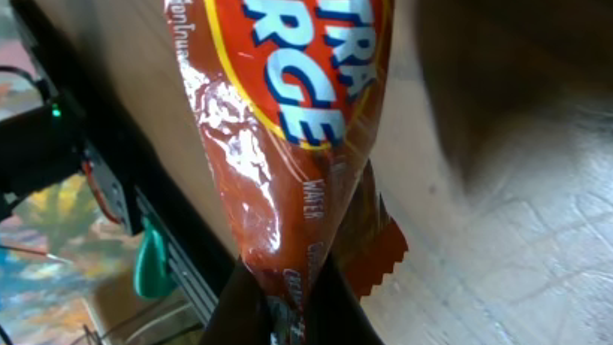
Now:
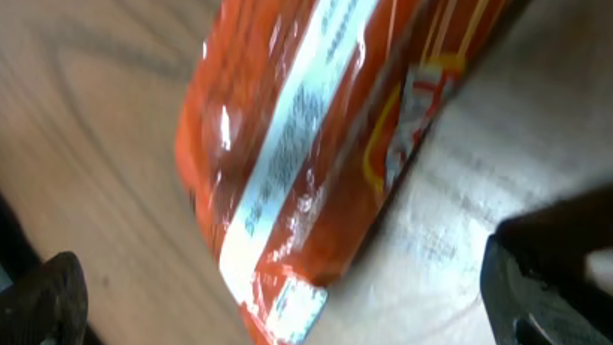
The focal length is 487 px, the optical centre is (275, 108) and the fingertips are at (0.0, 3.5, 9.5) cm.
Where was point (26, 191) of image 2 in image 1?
[160, 121]
